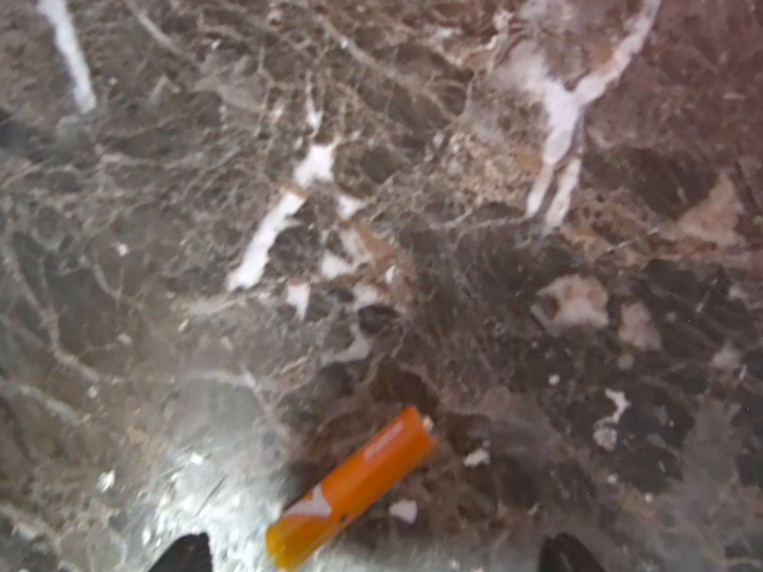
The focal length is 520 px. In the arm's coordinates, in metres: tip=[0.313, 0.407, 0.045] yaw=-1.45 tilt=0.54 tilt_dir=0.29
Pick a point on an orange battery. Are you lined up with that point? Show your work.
Orange battery: pixel (395, 450)
Where the gripper would land: (377, 504)
Error right in the picture ≈ 0.005 m
Error up in the picture ≈ 0.014 m
Picture right, in the arm's axes = (cos(yaw), sin(yaw)) = (cos(-1.45), sin(-1.45)) = (0.121, -0.993)
Picture up, in the arm's axes = (-sin(yaw), cos(yaw)) = (0.993, 0.121)
Move = error right * picture right + error up * picture up = 0.005 * (0.121, -0.993) + 0.014 * (0.993, 0.121) = (0.015, -0.003) m
Target = tip + move = (0.313, 0.407) + (0.015, -0.003) = (0.328, 0.404) m
Length of the move = sqrt(0.015^2 + (-0.003)^2) = 0.015 m
Lined up (within 0.02 m)? 0.015 < 0.02, so yes
